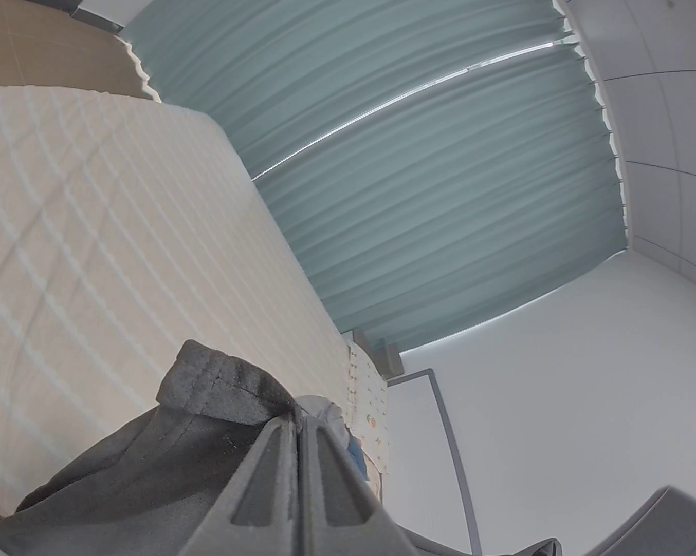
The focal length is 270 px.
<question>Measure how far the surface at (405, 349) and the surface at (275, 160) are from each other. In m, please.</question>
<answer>1.73m</answer>
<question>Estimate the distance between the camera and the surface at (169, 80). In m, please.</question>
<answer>1.33m</answer>
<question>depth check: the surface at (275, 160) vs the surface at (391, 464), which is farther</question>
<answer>The surface at (275, 160)</answer>
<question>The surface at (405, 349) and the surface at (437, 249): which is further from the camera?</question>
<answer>The surface at (405, 349)</answer>
